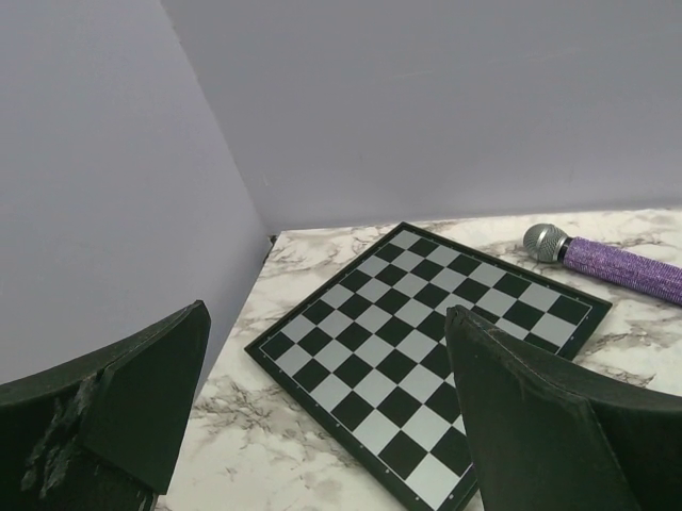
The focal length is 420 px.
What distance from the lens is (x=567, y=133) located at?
56.0 centimetres

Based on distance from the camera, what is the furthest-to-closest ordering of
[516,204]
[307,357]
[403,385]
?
[516,204] > [307,357] > [403,385]

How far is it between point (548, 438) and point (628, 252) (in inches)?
20.56

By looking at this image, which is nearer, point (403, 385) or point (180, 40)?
point (403, 385)

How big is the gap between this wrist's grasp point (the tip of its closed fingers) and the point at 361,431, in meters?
0.315

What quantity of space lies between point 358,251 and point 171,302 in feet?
0.961

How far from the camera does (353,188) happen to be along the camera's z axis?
69.4cm

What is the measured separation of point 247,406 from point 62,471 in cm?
45.5

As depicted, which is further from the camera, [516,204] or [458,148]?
[516,204]

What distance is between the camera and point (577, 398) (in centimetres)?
6.6

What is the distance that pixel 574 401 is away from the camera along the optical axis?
6.5cm

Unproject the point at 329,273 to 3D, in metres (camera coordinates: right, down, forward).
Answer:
(-0.022, 0.019, 0.656)

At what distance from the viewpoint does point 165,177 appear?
0.544m

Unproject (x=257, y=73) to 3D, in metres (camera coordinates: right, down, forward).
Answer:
(-0.124, -0.268, 0.594)

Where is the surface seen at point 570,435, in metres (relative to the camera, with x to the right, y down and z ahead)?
(0.037, 0.028, 0.067)

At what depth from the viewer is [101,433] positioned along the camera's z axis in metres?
0.084

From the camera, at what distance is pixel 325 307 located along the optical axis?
573mm

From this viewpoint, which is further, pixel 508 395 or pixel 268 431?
pixel 268 431

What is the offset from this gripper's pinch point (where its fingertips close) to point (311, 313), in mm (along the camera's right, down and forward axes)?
(-37, 53, 421)

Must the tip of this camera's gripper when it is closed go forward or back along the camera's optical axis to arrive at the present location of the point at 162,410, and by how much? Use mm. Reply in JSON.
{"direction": "back", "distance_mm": 38}

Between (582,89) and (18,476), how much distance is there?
2.056 feet

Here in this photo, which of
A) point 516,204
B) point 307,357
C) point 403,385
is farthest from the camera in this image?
point 516,204

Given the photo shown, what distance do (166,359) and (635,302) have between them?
53.8cm

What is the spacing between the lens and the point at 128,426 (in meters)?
0.095

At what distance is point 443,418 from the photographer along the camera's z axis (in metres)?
0.412

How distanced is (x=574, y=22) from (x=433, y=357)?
41.7 cm

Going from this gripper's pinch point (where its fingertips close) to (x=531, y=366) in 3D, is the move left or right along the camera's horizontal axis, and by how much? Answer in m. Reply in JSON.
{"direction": "right", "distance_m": 0.046}
